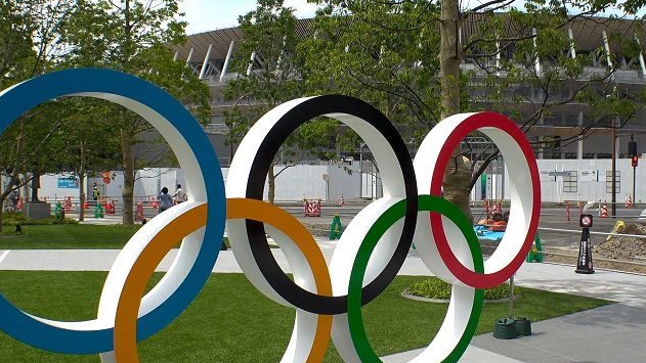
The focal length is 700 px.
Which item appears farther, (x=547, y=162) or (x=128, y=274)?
(x=547, y=162)

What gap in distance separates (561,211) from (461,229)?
3475 cm

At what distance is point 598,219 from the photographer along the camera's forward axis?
32.3 meters

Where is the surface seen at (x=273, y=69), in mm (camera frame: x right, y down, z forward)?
(-1948, -4554, 28810)

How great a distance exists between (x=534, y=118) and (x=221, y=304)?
6.32 meters

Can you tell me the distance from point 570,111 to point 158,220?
66.5 meters

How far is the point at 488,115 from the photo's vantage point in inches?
284

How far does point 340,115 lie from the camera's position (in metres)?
6.27

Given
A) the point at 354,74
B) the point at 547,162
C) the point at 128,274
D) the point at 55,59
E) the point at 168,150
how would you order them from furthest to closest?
the point at 547,162
the point at 168,150
the point at 55,59
the point at 354,74
the point at 128,274

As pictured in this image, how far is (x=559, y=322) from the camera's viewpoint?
10.3m

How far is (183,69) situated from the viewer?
2750cm

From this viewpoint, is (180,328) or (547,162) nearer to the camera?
(180,328)

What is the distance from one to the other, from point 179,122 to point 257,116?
81.0 feet

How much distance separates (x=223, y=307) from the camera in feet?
38.0

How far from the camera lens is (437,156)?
271 inches

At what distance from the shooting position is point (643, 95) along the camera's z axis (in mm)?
12306

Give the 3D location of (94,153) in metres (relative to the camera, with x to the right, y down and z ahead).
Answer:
(-11.81, -1.43, 38.04)

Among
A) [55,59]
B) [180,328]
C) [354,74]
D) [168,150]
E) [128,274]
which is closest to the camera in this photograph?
[128,274]

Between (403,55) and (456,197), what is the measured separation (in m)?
3.81

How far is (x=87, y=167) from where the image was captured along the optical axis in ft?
124

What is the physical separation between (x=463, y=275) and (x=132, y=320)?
3422 mm

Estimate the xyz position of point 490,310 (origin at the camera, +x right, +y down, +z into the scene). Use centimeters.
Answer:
(273, 210, 1118)
